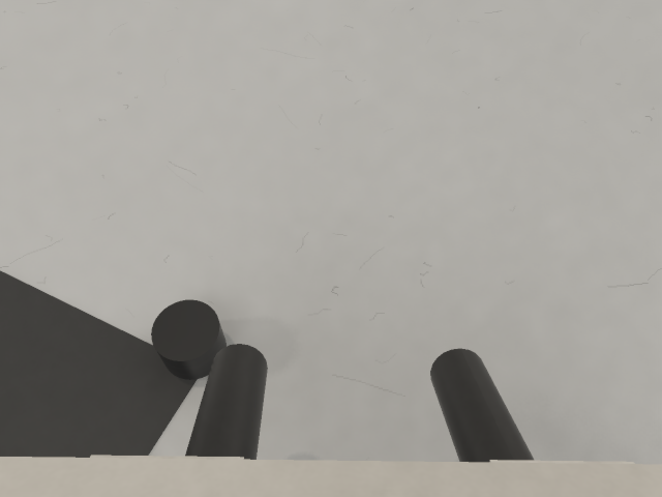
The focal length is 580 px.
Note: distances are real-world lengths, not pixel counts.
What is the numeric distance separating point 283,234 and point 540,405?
0.093 meters

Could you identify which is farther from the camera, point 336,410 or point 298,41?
point 298,41

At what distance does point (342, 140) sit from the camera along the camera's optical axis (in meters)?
0.216

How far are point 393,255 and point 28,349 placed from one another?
0.113 m

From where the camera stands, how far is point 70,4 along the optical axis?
262mm

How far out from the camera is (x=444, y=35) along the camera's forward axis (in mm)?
251

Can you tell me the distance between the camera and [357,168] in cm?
20.8

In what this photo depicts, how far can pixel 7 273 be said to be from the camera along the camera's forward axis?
0.183m

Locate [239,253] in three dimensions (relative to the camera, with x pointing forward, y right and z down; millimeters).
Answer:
(188, -30, 2)

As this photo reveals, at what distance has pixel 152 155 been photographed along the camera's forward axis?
0.211 metres

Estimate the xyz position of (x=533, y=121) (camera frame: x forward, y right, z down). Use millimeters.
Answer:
(221, 77, -48)

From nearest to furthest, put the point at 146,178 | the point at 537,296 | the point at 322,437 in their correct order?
1. the point at 322,437
2. the point at 537,296
3. the point at 146,178

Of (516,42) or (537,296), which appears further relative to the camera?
(516,42)

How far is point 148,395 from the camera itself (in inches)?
6.32

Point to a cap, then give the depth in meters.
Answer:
(188, 339), 0.155 meters

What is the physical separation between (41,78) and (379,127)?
0.138m

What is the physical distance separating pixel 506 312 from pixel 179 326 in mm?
96

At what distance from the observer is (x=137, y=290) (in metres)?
0.180
